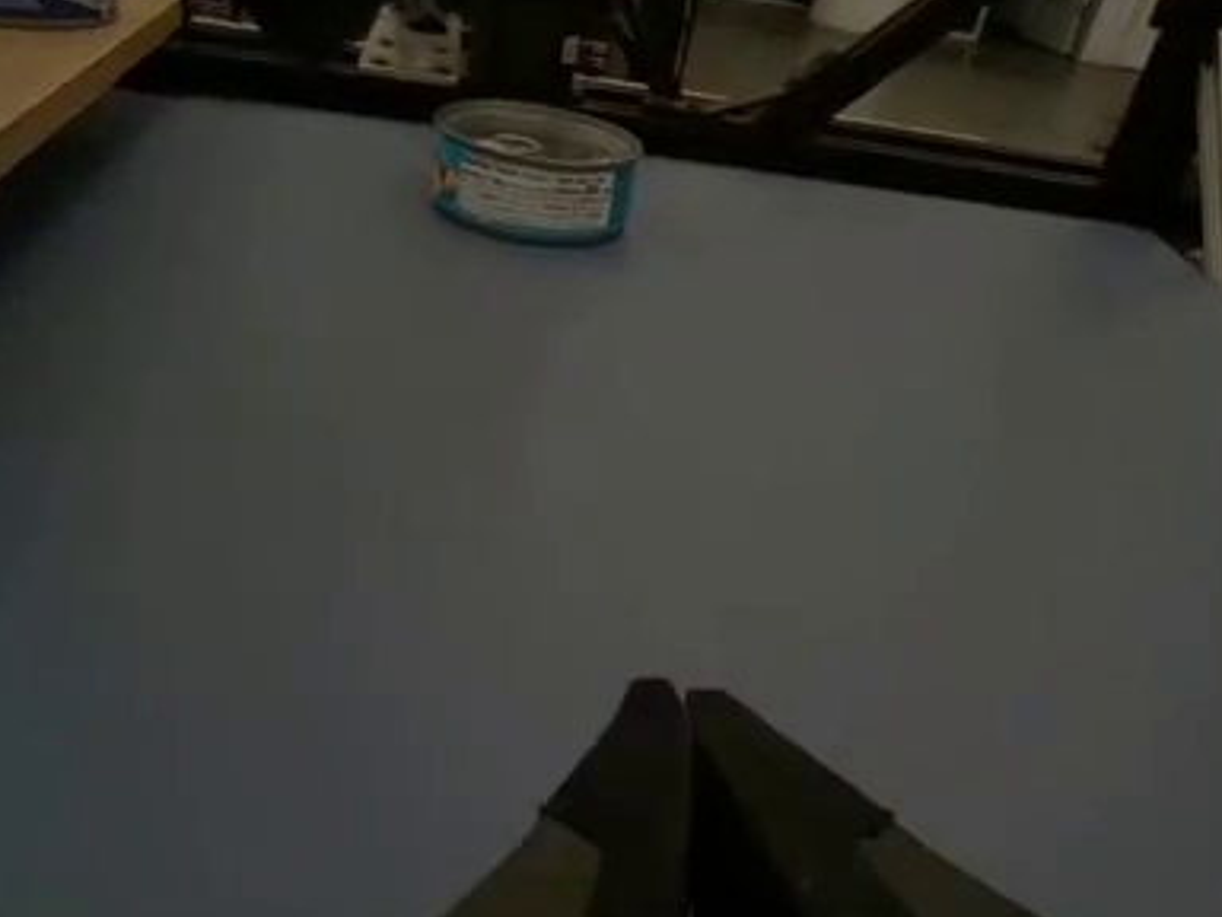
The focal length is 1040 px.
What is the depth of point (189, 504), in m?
0.235
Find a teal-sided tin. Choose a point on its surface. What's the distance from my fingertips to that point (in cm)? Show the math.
Where the fingertips would meet: at (700, 745), depth: about 11.0 cm
Teal-sided tin: at (539, 167), depth: about 38.9 cm
Ahead = object depth - fingertip depth = 38.9 - 11.0 = 27.9 cm
Right of the fingertips: about -3.5 cm
Down from the fingertips: about -16.9 cm
Straight-line distance = sqrt(ahead^2 + right^2 + down^2) = sqrt(27.9^2 + (-3.5)^2 + (-16.9)^2) = 32.8 cm
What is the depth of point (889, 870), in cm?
6.8
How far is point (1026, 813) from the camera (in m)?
0.200
